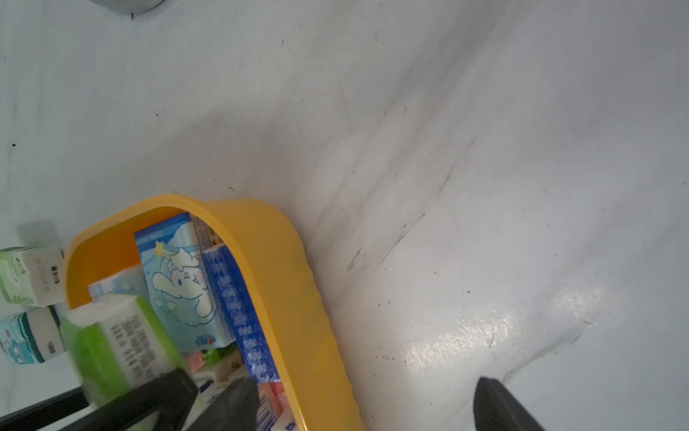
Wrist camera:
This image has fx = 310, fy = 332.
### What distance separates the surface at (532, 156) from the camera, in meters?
Estimated at 0.143 m.

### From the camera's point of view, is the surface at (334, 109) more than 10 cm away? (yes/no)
Yes

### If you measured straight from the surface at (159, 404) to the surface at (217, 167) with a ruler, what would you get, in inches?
5.3 in

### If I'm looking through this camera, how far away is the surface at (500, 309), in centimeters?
I'd say 16.3 cm.

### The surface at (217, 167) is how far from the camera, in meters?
Depth: 0.226 m.

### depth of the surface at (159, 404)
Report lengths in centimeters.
Close to 16.7 cm.

